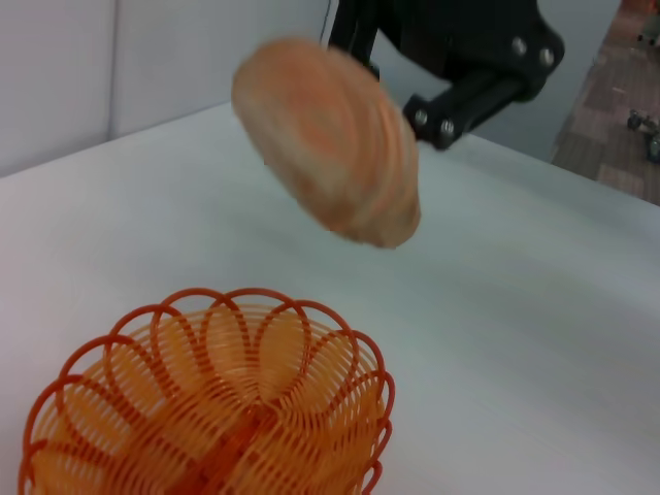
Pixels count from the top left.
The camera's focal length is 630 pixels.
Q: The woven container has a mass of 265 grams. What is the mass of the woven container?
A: 265 grams
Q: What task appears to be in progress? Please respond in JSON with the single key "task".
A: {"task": "moving a bread-like item with a gripper, possibly to or from a basket"}
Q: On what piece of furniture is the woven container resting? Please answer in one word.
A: Table
Q: Is the basket at 207,414 set back farther from the camera than pixel 211,17? Write 1 for yes and 0 for no.
A: 0
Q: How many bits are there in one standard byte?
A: Eight bits
Q: Looking at this photo, what's the depth of pixel 141,396 (centimetres)?
A: 28.2
Q: how far is pixel 647,183 from the basket at 207,414 in real life
I need it in centimetres.
A: 254.4
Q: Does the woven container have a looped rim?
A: Yes, it does.
